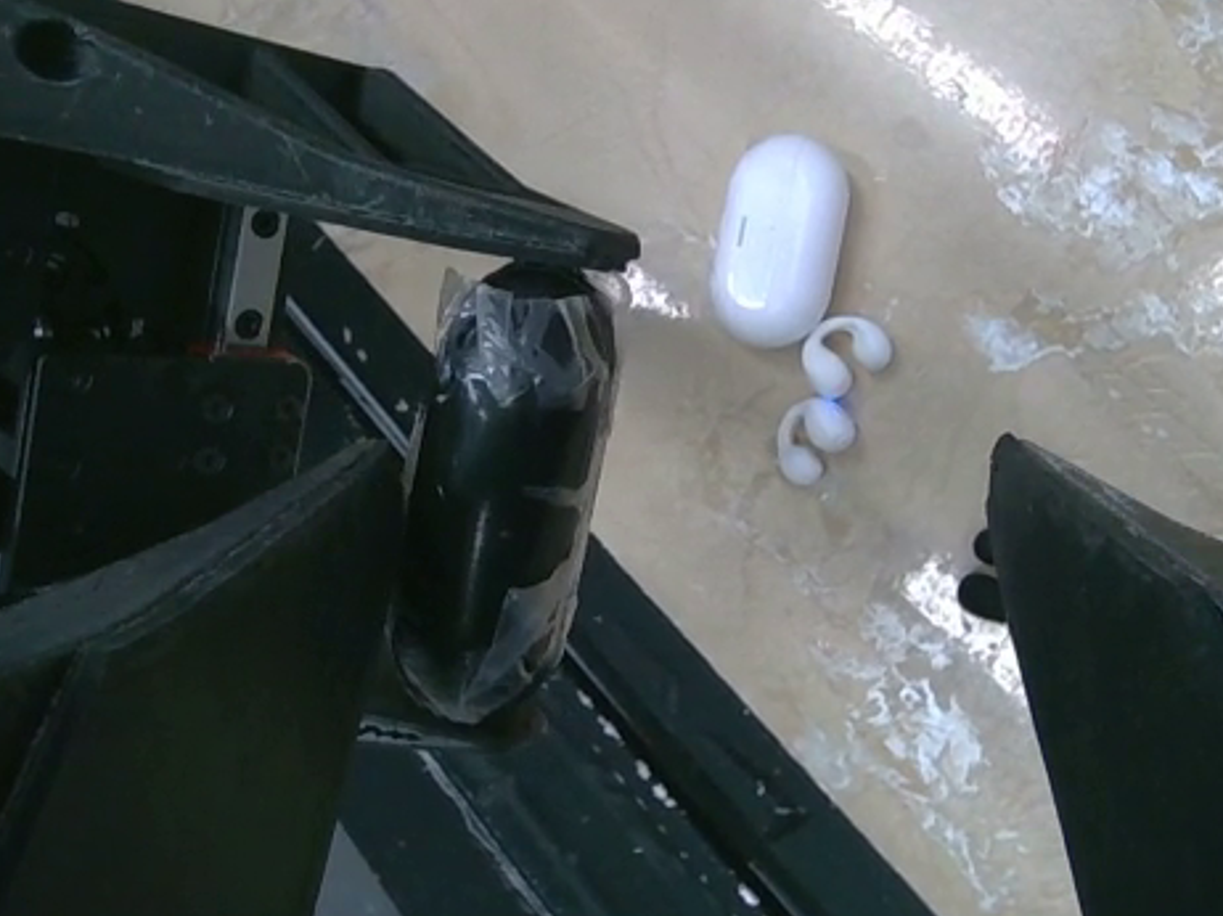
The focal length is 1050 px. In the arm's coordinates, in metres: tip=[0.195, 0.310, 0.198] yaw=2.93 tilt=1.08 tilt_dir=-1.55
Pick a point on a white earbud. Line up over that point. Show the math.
White earbud: pixel (827, 371)
Going straight down, the gripper lands at: (946, 482)
Error right in the image: about -0.032 m
Error up in the image: about 0.034 m
Image right, in the arm's axes = (cos(yaw), sin(yaw)) = (cos(2.93), sin(2.93)) = (-0.978, 0.210)
Image up, in the arm's axes = (-sin(yaw), cos(yaw)) = (-0.210, -0.978)
Move = error right * image right + error up * image up = -0.032 * (-0.978, 0.210) + 0.034 * (-0.210, -0.978) = (0.024, -0.040) m
Goal = tip + move = (0.195, 0.310) + (0.024, -0.040) = (0.219, 0.270) m
Length of the move = sqrt(0.024^2 + (-0.040)^2) = 0.047 m
Lined up before moving (within 0.02 m)? 0.047 >= 0.02, so no
